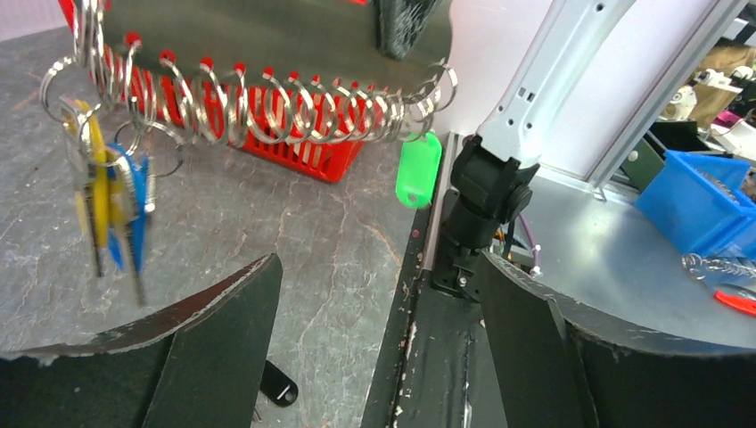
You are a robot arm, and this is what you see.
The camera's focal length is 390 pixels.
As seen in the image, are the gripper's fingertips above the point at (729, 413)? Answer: Yes.
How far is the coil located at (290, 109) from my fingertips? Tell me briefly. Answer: That's about 0.065 m.
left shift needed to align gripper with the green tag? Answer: no
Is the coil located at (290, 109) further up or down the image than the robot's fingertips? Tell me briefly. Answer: In the image, the coil located at (290, 109) appears further up.
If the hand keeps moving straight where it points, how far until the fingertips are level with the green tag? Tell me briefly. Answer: The green tag: 0.080 m.
